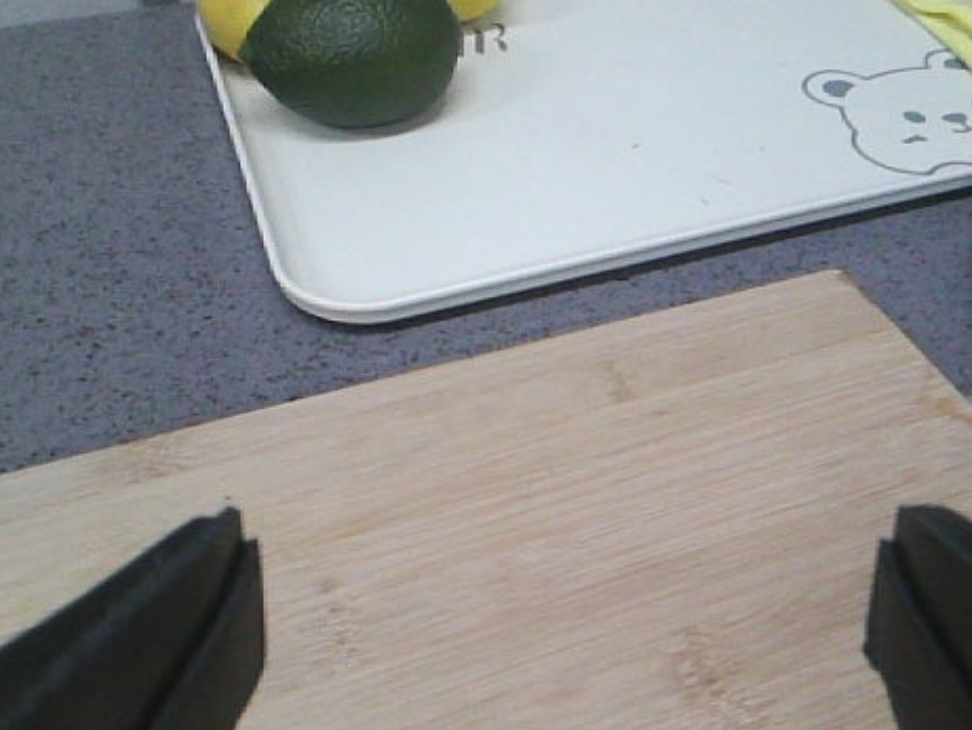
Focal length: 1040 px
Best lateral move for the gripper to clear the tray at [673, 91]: left.
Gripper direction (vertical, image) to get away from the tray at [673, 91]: down.
